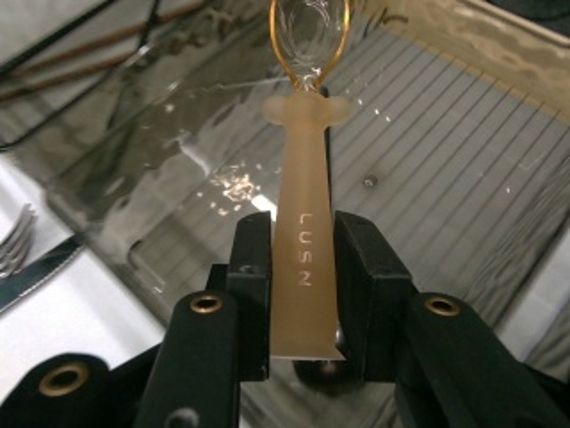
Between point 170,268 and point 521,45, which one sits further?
point 521,45

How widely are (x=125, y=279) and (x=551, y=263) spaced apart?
0.22 metres

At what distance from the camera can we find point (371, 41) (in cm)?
27.7

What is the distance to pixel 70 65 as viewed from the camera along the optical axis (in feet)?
0.89

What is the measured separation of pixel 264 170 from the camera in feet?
0.76

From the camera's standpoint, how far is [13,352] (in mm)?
191

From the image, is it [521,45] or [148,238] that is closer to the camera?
[148,238]

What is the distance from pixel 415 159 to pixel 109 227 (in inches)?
7.27

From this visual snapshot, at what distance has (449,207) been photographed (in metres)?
0.22

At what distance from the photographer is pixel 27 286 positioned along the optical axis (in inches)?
7.98

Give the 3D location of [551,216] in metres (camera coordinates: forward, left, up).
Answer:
(0.217, -0.144, -0.001)

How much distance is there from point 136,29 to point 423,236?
248 mm

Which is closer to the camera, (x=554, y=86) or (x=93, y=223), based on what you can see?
(x=93, y=223)

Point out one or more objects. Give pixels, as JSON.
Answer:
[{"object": "spoon", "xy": [301, 214]}]

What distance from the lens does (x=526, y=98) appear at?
9.92 inches

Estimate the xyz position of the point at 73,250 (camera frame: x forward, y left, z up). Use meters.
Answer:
(0.210, 0.119, -0.021)

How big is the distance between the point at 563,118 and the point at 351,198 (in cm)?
14.2

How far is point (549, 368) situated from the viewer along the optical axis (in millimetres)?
185
